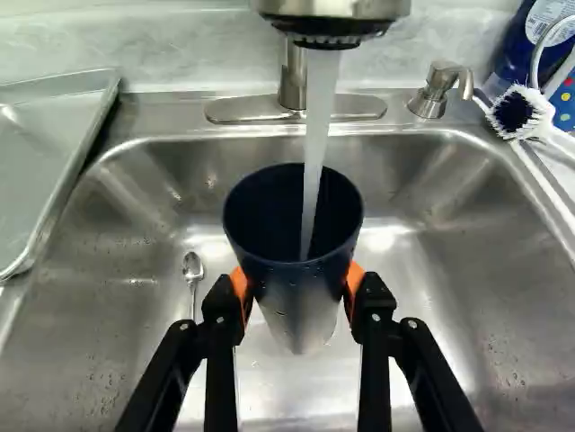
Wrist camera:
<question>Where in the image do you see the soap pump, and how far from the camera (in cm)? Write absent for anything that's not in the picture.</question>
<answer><436, 89>, 29 centimeters</answer>
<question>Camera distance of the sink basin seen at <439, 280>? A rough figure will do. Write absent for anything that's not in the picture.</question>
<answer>38 centimeters</answer>
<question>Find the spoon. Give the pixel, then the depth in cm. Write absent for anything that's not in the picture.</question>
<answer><193, 270>, 39 centimeters</answer>
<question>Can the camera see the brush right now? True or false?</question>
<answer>True</answer>
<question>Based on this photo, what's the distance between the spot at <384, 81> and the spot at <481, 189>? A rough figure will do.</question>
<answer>23 centimeters</answer>
